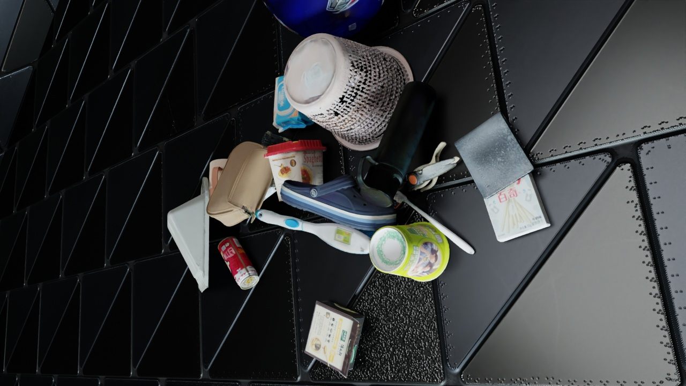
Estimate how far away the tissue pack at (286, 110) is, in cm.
115.1
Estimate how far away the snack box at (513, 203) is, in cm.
82.5
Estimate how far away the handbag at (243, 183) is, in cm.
115.6
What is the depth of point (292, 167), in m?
1.032
